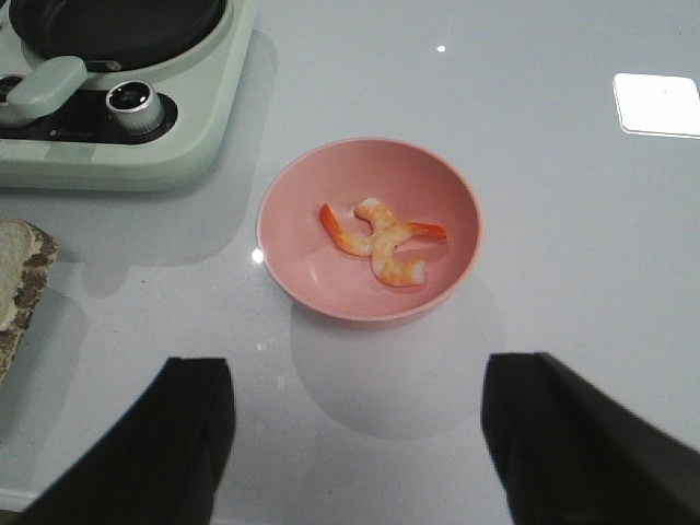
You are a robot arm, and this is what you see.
24 inches: is the surface at (295, 502) farther than that from the camera? True or false? -> false
6 inches: is the surface at (459, 366) farther than that from the camera? True or false? -> true
30 inches: is the surface at (660, 343) farther than that from the camera? True or false? -> false
40 inches: is the surface at (538, 113) farther than that from the camera? True or false? -> false
20 inches: is the surface at (478, 391) farther than that from the camera? True or false? -> false
6 inches: is the surface at (349, 418) farther than that from the camera? True or false? -> true
